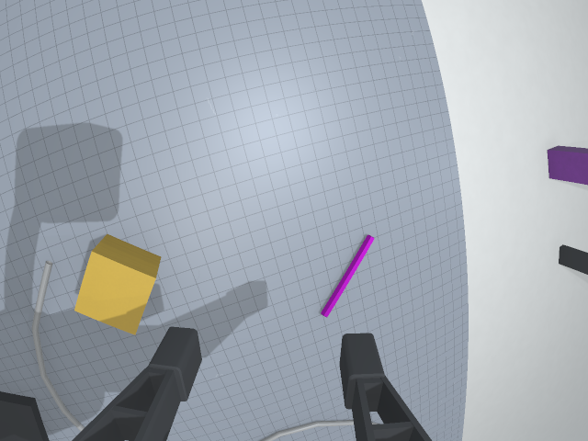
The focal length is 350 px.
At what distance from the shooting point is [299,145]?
0.595 ft

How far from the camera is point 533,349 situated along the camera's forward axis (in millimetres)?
1370

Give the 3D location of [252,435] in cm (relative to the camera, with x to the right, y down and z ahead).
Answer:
(-2.9, 15.0, 21.3)

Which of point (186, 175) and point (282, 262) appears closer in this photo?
point (186, 175)

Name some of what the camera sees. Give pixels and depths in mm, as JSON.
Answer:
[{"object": "cube", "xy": [118, 284], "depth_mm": 139}]

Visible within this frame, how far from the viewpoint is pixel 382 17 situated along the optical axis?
179 mm

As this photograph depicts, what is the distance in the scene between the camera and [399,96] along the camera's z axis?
0.192 meters

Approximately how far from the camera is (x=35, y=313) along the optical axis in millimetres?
153

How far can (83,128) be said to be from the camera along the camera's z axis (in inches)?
5.82

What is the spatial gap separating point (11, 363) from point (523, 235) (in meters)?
1.456

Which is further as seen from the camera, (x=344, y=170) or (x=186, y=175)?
(x=344, y=170)

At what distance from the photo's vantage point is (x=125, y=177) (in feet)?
0.523

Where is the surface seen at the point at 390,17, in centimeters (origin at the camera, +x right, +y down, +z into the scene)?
(5.7, -12.0, 18.0)

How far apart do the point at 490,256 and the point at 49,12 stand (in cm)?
131.0

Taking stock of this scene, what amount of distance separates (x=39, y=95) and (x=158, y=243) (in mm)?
101

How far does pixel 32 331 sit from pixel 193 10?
7.66 inches

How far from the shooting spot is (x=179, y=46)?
6.03 inches
